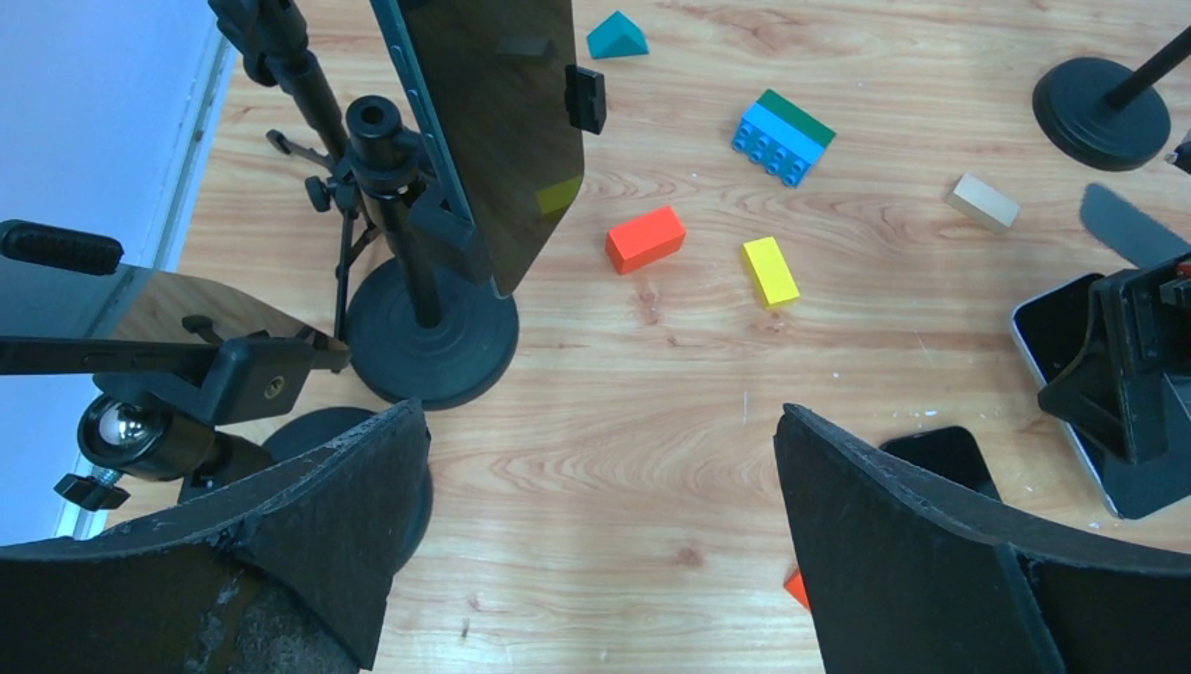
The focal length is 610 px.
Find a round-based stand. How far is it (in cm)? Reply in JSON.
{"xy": [1110, 139], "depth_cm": 49.9}
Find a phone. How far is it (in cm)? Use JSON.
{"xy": [940, 450], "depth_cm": 40.2}
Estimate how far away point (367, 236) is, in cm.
40.6
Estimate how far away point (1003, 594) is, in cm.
6.6
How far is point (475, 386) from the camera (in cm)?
38.5
